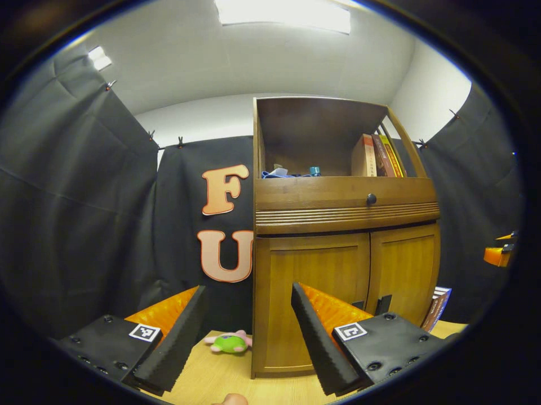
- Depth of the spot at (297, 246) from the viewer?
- 399 millimetres
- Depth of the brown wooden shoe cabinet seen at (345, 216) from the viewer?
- 401 millimetres
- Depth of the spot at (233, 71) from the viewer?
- 1608 millimetres
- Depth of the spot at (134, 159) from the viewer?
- 728 millimetres
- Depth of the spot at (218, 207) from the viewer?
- 981 millimetres
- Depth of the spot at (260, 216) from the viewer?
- 410 millimetres
